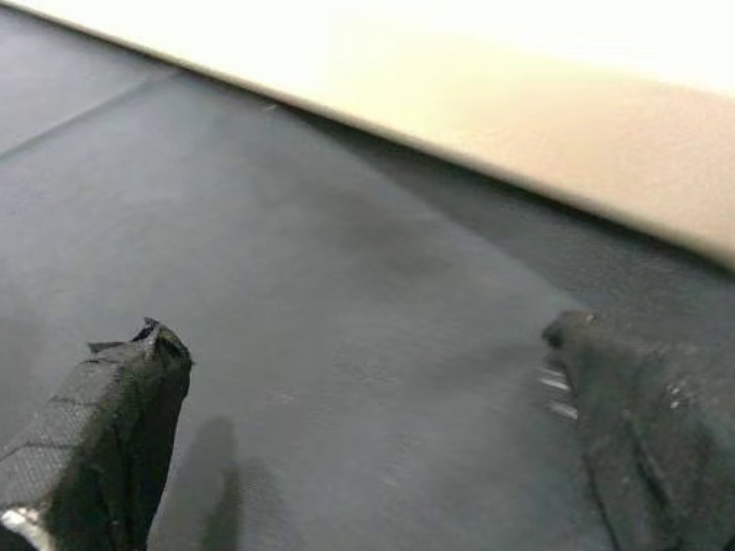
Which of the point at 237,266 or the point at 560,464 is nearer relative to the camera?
the point at 560,464

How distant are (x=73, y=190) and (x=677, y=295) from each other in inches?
7.63

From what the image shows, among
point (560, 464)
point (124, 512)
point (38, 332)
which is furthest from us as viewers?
point (38, 332)

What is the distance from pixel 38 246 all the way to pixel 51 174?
1.72 inches

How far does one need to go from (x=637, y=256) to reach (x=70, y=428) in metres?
0.129

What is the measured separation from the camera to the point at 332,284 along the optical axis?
155 millimetres

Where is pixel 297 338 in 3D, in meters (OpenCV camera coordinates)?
(-0.017, 0.015, 0.143)

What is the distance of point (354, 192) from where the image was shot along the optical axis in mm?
183

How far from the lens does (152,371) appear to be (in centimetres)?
8.3

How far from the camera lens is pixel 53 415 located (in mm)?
67

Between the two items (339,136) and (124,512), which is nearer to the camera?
(124,512)

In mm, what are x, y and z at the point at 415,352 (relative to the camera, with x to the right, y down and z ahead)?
(11, 17, 134)

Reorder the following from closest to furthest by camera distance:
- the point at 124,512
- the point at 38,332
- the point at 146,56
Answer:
1. the point at 124,512
2. the point at 38,332
3. the point at 146,56

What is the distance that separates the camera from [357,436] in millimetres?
120

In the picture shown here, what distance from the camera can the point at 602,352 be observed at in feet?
0.288

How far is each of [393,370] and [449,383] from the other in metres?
0.013

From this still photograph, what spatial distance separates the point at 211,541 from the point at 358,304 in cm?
6.5

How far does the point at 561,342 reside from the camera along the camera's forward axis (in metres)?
0.098

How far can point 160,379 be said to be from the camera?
8.4cm

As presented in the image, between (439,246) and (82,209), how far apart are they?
0.125 metres

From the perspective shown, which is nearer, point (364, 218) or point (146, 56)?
point (364, 218)

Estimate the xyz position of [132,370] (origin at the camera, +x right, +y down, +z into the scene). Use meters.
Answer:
(-0.032, 0.013, 0.078)

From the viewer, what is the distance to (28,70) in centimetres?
29.1
